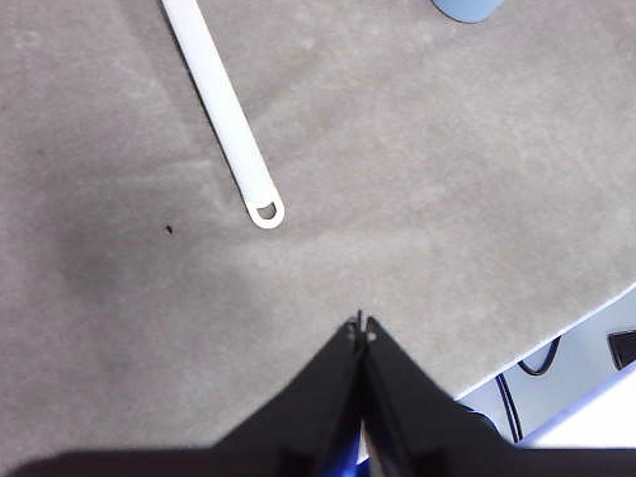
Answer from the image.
- 51 cm: is the cup brush near x=212, y=91 farther than that from the camera? Reply YES or NO.
= NO
- What's the spatial distance between the surface at x=397, y=300 and the cup brush near x=212, y=91, in cm? Round it. Number only.
= 16
- Please tell me the depth of the surface at x=172, y=354 as seen from the camera. (in cm) Round it. Number only.
= 30
- Given 100 cm, is the surface at x=618, y=15 nearer the camera than that? Reply YES or NO.
= YES
- Quick one: depth of the surface at x=381, y=215, in cm? Round it. Number only.
= 35
- Looking at this photo, what's the depth of the surface at x=172, y=287, in cm? Round it. Number only.
= 31
